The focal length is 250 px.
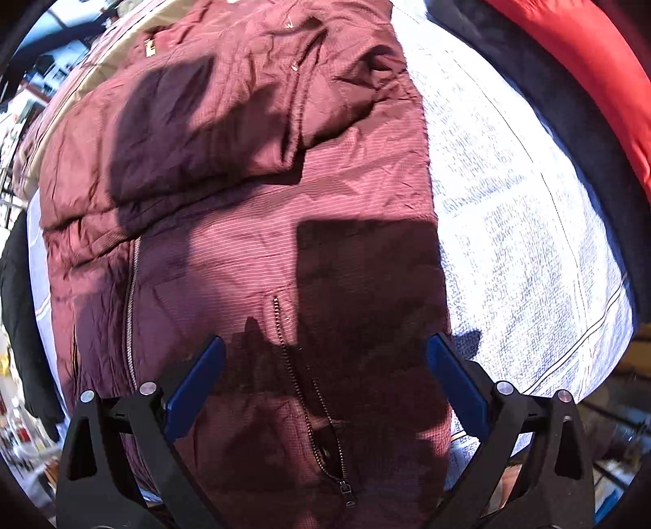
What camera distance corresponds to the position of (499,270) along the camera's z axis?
0.151m

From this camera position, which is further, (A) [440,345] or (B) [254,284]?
(B) [254,284]

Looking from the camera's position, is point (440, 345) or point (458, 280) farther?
point (458, 280)

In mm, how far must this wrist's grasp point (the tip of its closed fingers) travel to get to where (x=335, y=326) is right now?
29

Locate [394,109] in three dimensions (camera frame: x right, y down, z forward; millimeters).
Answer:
(55, -126, 170)

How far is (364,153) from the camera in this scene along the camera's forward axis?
17.1 cm

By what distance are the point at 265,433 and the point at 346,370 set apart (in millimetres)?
80

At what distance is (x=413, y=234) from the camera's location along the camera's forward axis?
158 millimetres

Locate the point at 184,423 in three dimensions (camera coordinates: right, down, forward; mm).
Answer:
(-51, 57, 65)

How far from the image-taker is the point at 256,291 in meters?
0.171

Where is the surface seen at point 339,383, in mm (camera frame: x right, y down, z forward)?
(9, 77, 150)

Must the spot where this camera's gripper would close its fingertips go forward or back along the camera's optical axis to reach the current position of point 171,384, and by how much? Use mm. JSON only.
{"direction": "back", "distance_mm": 60}

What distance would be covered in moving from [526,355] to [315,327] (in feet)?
0.554

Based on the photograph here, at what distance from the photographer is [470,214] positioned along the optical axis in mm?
158

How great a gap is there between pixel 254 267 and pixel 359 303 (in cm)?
7.7

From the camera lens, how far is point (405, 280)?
0.501 ft

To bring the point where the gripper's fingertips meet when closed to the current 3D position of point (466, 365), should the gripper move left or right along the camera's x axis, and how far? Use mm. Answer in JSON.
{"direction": "right", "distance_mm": 54}

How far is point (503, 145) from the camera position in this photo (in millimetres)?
156

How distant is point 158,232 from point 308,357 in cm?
17.1

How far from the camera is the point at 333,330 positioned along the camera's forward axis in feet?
0.516

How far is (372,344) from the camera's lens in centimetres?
15.1

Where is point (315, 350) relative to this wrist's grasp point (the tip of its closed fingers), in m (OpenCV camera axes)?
(-0.009, 0.020, 0.028)

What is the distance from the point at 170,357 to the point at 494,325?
25.7 cm

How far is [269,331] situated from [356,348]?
0.060 meters

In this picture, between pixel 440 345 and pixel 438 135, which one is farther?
pixel 438 135
